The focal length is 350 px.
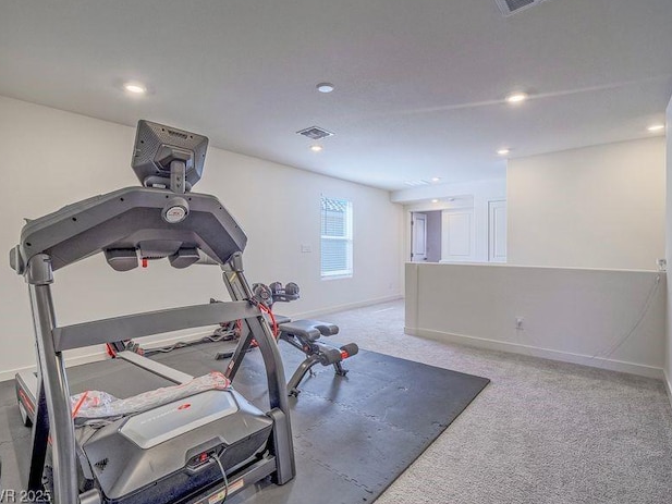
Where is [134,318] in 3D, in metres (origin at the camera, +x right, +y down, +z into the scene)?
(-0.76, 0.25, 1.31)

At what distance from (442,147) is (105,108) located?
12.0 ft

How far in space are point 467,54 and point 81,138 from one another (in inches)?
139

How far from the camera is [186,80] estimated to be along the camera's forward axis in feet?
8.61

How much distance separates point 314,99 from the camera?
9.80 feet

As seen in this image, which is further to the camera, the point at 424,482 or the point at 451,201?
the point at 451,201

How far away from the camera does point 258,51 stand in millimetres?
2257

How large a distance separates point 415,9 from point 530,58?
101 cm

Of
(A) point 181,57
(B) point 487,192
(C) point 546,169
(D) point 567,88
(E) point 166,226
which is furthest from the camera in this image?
(B) point 487,192

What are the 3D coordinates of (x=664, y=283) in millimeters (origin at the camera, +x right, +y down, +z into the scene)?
(2873, 275, 3072)

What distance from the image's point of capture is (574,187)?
447 cm

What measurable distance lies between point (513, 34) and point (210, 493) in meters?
2.81

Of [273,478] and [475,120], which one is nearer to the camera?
[273,478]

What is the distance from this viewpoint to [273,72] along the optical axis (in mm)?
2520

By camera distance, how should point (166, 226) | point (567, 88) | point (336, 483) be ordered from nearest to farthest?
point (166, 226) < point (336, 483) < point (567, 88)

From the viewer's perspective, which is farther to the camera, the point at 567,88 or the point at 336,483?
the point at 567,88

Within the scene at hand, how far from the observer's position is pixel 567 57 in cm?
233

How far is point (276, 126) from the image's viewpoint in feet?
11.9

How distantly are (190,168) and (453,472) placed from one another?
6.50 feet

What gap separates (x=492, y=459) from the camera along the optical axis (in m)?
1.92

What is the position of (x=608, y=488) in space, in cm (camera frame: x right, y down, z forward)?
(132, 114, 171)

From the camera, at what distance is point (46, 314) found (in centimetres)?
119

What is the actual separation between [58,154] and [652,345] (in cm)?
570
